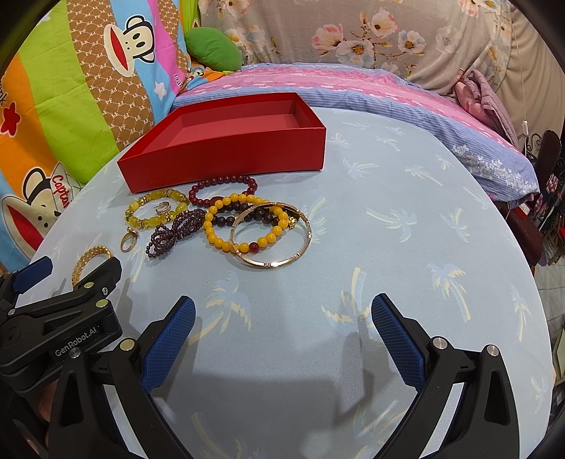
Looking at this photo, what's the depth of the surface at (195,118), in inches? Looks like 14.5 in.
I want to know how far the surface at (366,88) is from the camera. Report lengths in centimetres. It's about 53.3 cm away.
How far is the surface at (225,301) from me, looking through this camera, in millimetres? Approximately 137 mm.
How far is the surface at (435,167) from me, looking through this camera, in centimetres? I'd estimate 25.2 cm.
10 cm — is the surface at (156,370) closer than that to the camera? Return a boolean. true
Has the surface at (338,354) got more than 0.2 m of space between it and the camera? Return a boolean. false
